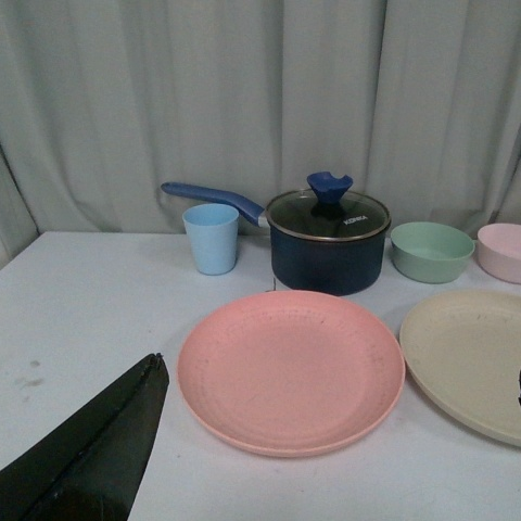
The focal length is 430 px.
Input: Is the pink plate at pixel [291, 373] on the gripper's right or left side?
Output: left
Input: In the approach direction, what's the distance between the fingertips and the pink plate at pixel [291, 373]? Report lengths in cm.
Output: 25.9cm
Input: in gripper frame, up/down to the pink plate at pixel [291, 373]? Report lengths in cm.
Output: down: 25.4cm
